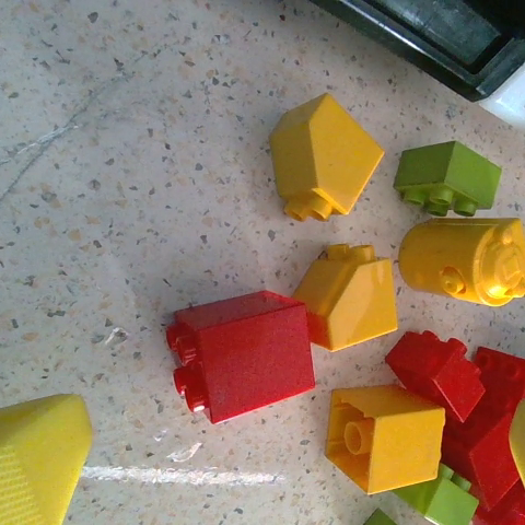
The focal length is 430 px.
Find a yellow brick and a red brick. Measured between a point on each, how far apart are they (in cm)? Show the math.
Yellow brick: at (386, 439), depth ≈ 16.8 cm
Red brick: at (244, 354), depth ≈ 13.7 cm
Gap across the image ≈ 6.7 cm
Depth gap = 16.8 - 13.7 = 3.1 cm
Straight-line distance = sqrt(gap across the image^2 + depth gap^2) = sqrt(6.7^2 + 3.1^2) = 7.4 cm
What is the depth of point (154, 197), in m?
0.150
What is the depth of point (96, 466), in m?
0.147
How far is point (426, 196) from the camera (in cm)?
19.0
